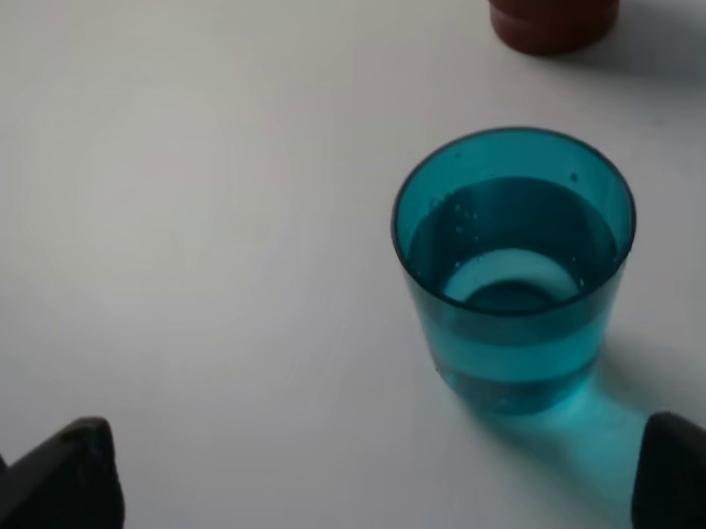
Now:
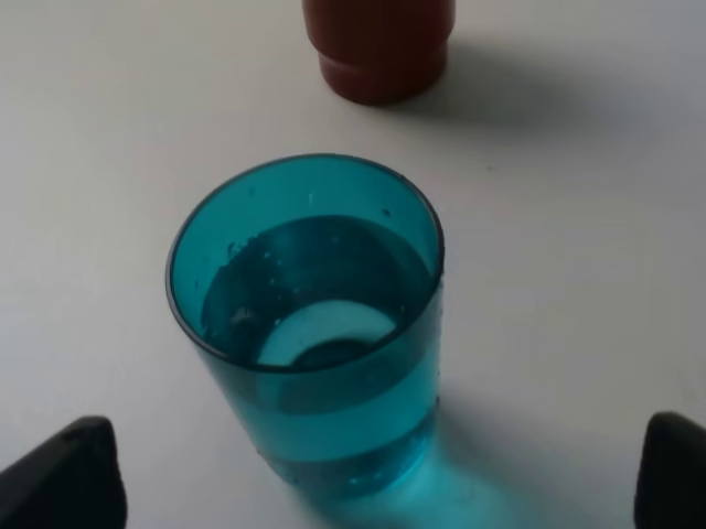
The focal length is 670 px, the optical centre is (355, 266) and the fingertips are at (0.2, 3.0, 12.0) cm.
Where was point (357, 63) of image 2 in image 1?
[528, 18]
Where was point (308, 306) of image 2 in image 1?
[488, 252]
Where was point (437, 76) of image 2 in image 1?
[606, 29]
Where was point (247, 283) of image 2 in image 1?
[440, 230]
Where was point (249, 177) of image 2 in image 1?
[459, 145]
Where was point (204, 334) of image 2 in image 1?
[412, 269]
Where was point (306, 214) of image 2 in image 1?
[499, 175]
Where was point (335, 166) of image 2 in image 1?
[534, 139]
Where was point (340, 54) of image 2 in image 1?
[512, 9]
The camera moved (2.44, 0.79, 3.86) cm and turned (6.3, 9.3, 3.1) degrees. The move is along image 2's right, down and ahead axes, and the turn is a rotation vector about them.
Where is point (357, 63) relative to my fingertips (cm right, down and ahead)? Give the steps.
In image 1: (528, 18)
Lens distortion: small
With the camera's turn undone = (528, 18) rotated by (-6.3, -9.3, -3.1) degrees = (401, 99)
Disparity in x = 401 − 357 = 44 px
Pixels from centre = 401 − 355 = 46 px
Depth = (focal length × move right − pixels from centre × move ahead) ÷ disparity = (670 × 2.44 − 46 × 3.86) ÷ 44 = (1634.8 − 177.56) ÷ 44 = 1457.24 ÷ 44 = 33.1 cm
Right of the camera = (x − centre x) × depth ÷ focal length = (357 − 355) × 33.1 ÷ 670 = 0.1 cm
Down from the camera = (y − centre y) × depth ÷ focal length = (63 − 266) × 33.1 ÷ 670 = -10.0 cm
From the fingertips = (right, down, depth) − fingertips = (0.1, -10.0, 33.1) − (0.2, 3.0, 12.0) = (-0.1, -13.0, 21.1) cm
Between the fingers? no
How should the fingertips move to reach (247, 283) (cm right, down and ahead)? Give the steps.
In image 1: (440, 230)
Lens distortion: small
With the camera's turn undone = (440, 230) rotated by (-6.3, -9.3, -3.1) degrees = (331, 302)
Disparity in x = 331 − 247 = 84 px
Pixels from centre = 331 − 355 = -24 px
Depth = (focal length × move right − pixels from centre × move ahead) ÷ disparity = (670 × 2.44 − (-24) × 3.86) ÷ 84 = (1634.8 − (-92.64)) ÷ 84 = 1727.44 ÷ 84 = 20.6 cm
Right of the camera = (x − centre x) × depth ÷ focal length = (247 − 355) × 20.6 ÷ 670 = -3.3 cm
Down from the camera = (y − centre y) × depth ÷ focal length = (283 − 266) × 20.6 ÷ 670 = 0.5 cm
From the fingertips = (right, down, depth) − fingertips = (-3.3, 0.5, 20.6) − (0.2, 3.0, 12.0) = (-3.5, -2.5, 8.6) cm
Between the fingers? no
